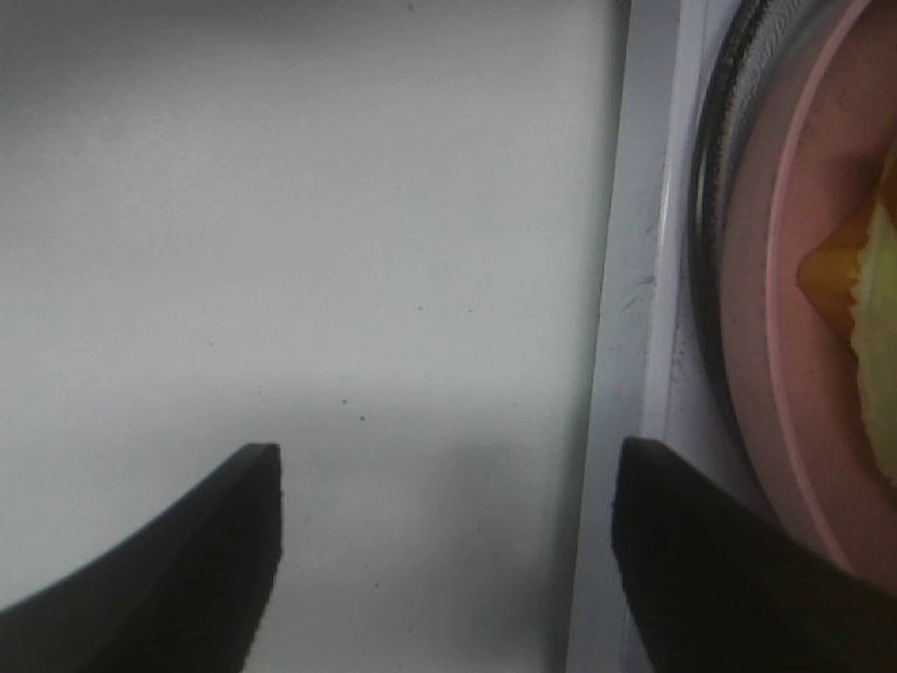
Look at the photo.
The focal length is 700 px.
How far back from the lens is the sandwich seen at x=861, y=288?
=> 17.9 cm
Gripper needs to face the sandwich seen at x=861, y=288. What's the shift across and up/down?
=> 10.5 cm right / 1.4 cm up
